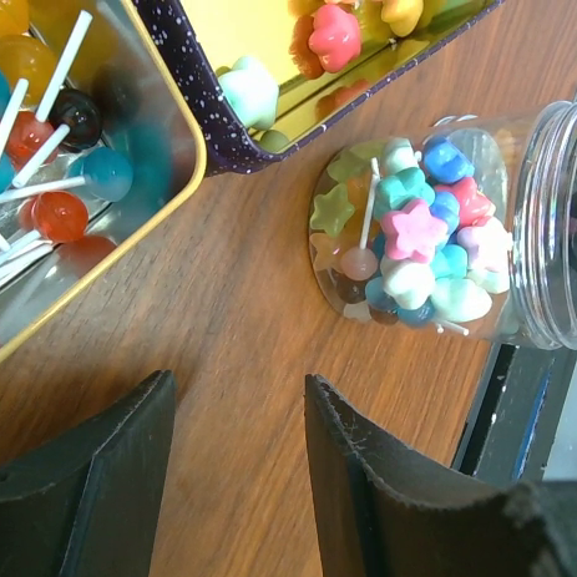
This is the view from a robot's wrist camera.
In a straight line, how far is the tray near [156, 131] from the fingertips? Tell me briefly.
7.5 cm in a straight line.

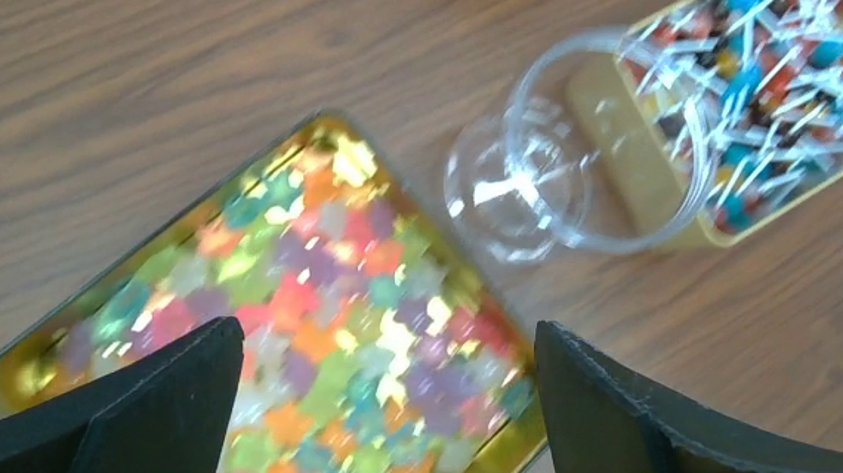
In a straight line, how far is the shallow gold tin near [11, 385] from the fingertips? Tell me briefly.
16.2 cm in a straight line.

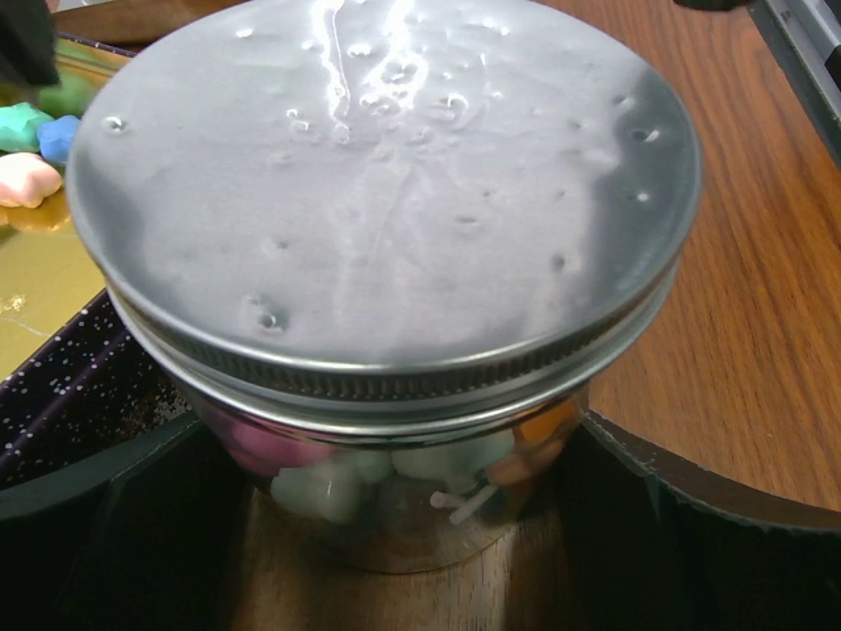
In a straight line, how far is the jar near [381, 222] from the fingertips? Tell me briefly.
9.5 cm in a straight line.

